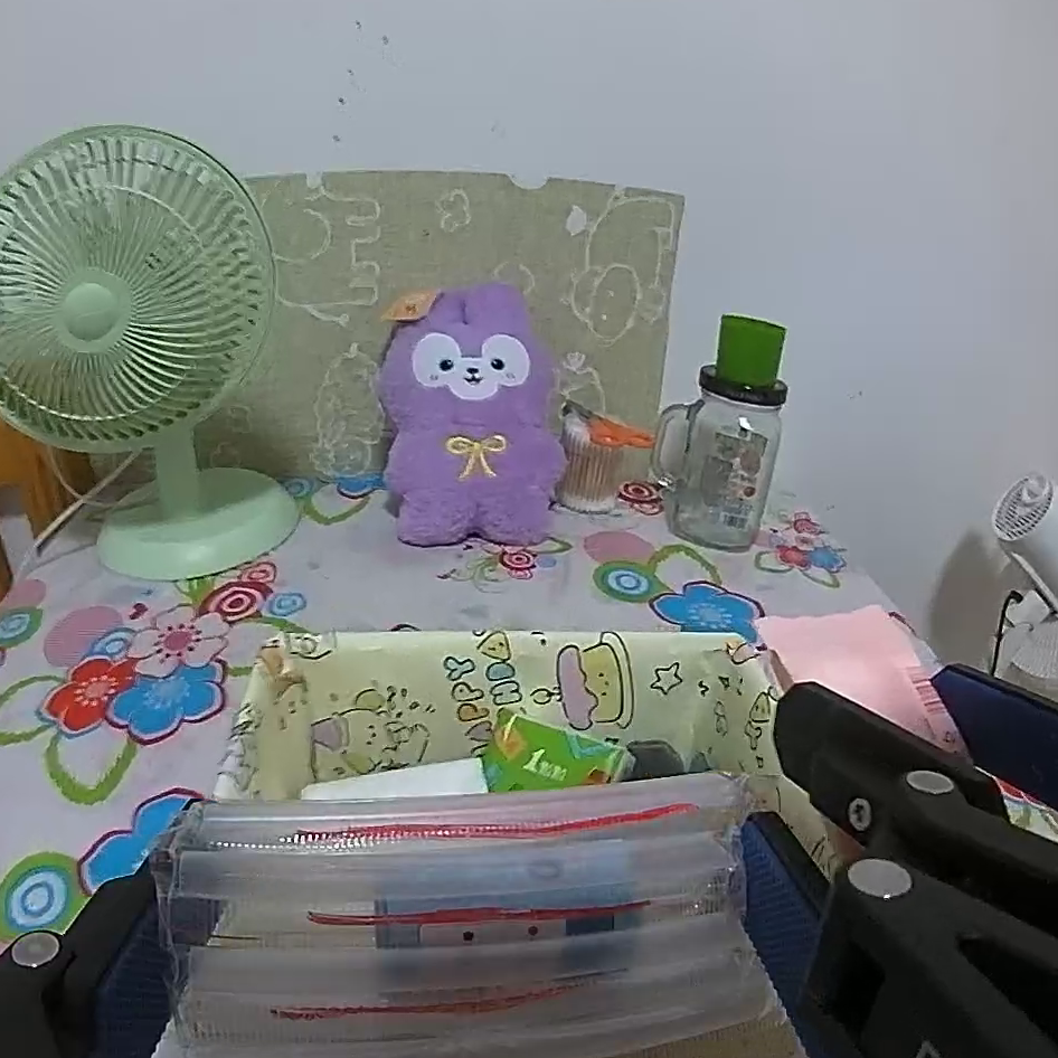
<question>To move the view from the green desk fan over to the purple plush bunny, should the frame pan left or right?</question>
<answer>right</answer>
<question>If they were exactly equal in size, which would fill less of the frame: the green lid or the green desk fan?</question>
<answer>the green lid</answer>
<question>To carry something from the green lid over to the green desk fan, which direction in the camera image does the arm travel, left or right?</question>
<answer>left</answer>
<question>Hauling the green lid over to the purple plush bunny, which side of the green lid is the trailing side, right or left?</question>
<answer>right</answer>
